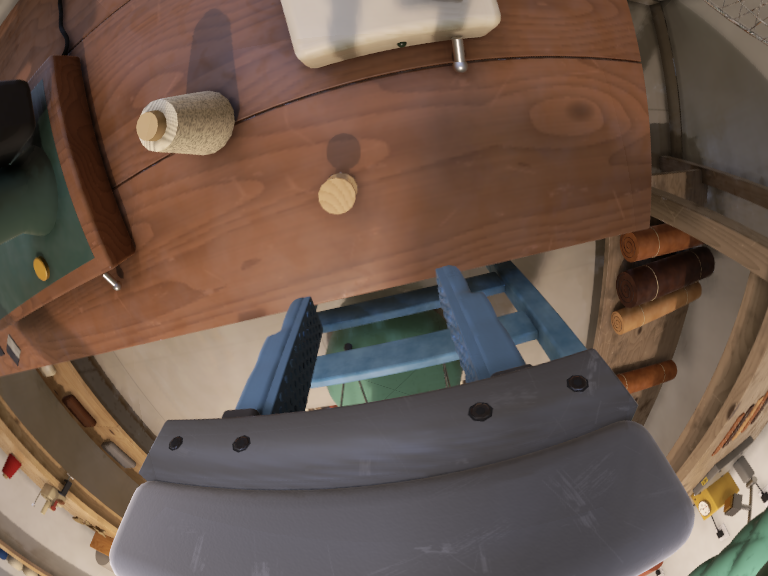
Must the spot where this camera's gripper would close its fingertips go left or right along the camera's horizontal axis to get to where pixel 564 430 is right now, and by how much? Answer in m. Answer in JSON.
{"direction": "right", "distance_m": 0.035}

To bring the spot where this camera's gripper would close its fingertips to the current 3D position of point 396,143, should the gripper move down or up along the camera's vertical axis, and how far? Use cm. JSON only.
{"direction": "up", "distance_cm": 13.1}

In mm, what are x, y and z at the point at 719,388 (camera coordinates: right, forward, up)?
(775, 430, -232)

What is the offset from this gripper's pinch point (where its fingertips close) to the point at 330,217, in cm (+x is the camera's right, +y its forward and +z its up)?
(-4.6, 14.0, 7.1)

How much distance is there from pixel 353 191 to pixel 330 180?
2.0 centimetres

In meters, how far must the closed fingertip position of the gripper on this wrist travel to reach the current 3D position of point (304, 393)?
0.06

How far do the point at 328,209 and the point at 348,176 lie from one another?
42 millimetres

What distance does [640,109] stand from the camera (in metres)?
0.23

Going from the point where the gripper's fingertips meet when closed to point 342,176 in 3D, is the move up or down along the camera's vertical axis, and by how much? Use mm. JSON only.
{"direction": "up", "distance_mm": 104}

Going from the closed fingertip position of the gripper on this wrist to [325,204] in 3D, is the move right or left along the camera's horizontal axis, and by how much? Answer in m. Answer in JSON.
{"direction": "left", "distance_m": 0.043}

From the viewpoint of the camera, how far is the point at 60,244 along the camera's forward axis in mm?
234

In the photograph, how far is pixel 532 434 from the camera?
0.05 meters

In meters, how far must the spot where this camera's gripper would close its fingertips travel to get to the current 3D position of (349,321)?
0.37

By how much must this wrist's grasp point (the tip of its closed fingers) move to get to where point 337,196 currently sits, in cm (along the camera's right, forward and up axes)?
(-3.3, 9.5, 7.8)

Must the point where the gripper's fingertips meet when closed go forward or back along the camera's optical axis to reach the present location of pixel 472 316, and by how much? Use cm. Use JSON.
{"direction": "back", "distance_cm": 4.8}

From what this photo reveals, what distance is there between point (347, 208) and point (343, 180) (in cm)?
2.3

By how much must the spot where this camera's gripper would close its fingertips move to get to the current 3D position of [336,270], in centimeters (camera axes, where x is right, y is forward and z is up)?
(-4.3, 16.5, 2.3)

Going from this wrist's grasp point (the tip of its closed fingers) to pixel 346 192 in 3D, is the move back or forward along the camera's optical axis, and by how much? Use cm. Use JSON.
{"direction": "forward", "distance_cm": 9.4}

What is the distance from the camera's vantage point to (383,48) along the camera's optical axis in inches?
8.18

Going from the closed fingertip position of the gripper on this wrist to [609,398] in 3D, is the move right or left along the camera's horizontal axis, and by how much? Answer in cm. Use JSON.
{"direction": "right", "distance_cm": 4.6}
